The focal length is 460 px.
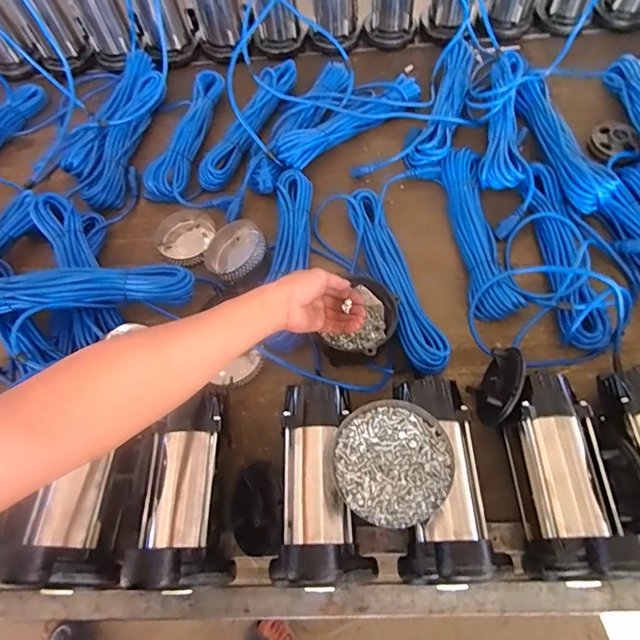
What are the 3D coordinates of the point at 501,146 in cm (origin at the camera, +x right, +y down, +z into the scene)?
(32.7, -31.2, 82.7)

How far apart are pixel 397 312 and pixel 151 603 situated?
1.639 ft

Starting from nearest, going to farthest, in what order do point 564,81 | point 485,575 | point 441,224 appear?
1. point 485,575
2. point 441,224
3. point 564,81

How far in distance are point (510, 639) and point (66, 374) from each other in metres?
1.368

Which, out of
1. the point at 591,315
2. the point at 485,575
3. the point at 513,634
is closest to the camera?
the point at 485,575

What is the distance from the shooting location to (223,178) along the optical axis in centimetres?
87.8

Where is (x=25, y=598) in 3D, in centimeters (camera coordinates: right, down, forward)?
(-37.8, 35.8, 58.8)

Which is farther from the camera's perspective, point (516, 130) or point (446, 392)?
point (516, 130)

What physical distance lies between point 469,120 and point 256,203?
1.467 feet

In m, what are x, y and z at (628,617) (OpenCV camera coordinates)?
(0.818, 0.790, 1.216)

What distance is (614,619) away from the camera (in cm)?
122.3

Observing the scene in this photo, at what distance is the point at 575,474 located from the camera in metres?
0.519

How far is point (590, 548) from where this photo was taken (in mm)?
446

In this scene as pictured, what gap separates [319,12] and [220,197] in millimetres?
505

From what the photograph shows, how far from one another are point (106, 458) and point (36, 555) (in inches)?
5.26

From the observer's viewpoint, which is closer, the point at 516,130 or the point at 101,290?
the point at 101,290

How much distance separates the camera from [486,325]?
2.406 feet

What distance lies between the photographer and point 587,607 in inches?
21.52

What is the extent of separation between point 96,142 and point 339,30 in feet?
1.914

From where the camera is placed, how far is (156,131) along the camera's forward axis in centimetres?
97.5

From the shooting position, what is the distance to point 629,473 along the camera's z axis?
0.538m

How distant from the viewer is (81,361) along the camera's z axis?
384 mm

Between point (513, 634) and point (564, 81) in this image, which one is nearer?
point (564, 81)
